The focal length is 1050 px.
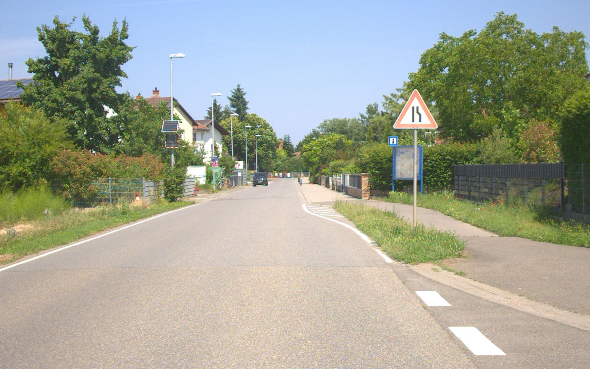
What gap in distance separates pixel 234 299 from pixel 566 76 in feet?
146

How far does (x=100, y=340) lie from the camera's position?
368 inches

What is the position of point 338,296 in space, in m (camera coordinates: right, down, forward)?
(0.54, 1.38, 12.62)

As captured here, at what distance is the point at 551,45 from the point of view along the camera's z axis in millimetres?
55861

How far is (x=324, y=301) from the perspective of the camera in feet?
40.0

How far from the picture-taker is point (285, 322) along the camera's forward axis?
34.5 ft

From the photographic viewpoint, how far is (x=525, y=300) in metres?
12.3

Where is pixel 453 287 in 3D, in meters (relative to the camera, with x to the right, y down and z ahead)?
(2.08, 1.36, 13.61)

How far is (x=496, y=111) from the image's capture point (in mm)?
57002

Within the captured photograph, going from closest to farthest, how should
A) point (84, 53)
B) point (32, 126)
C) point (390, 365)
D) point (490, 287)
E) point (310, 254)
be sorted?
1. point (390, 365)
2. point (490, 287)
3. point (310, 254)
4. point (32, 126)
5. point (84, 53)

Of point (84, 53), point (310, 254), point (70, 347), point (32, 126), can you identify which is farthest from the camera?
point (84, 53)

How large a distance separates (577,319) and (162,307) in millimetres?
4453

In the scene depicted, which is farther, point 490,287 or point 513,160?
point 513,160

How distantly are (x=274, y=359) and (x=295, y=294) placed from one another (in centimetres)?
428

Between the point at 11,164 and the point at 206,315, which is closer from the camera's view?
the point at 206,315

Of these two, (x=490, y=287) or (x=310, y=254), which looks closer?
(x=490, y=287)

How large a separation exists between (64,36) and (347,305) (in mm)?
47162

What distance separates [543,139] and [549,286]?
22830mm

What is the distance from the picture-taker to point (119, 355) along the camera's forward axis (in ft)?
28.4

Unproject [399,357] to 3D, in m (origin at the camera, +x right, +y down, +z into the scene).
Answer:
(0.87, 1.44, 8.62)

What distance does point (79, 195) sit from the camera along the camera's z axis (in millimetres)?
45729

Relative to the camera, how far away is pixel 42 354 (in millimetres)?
8811

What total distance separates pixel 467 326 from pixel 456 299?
6.82 ft
